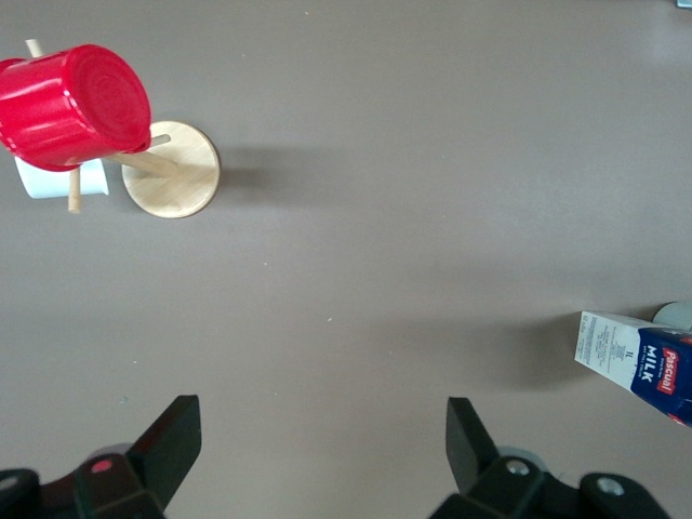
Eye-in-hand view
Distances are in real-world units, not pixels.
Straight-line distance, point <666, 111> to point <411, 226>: 36.9cm.
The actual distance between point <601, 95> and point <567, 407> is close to 42.6cm.
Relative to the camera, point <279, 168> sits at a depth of 55.3cm.
